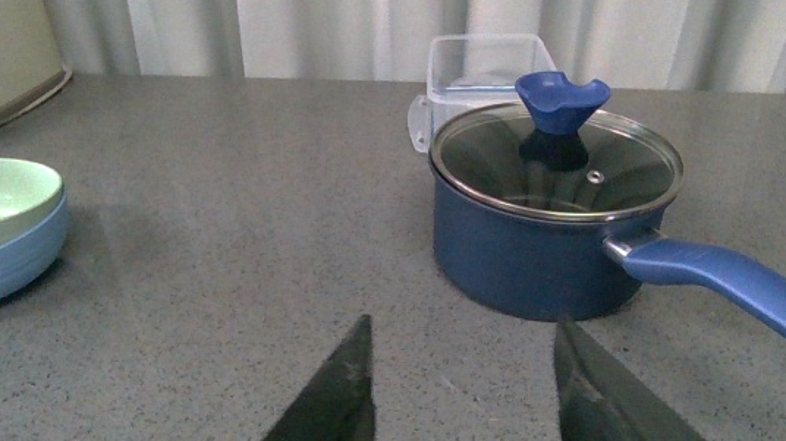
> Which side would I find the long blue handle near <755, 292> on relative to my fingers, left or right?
Hmm, right.
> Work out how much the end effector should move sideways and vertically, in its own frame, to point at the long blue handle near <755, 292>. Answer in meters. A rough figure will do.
Go 0.15 meters right and 0.10 meters down.
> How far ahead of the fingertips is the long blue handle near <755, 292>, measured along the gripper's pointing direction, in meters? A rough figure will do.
Something like 0.13 meters.
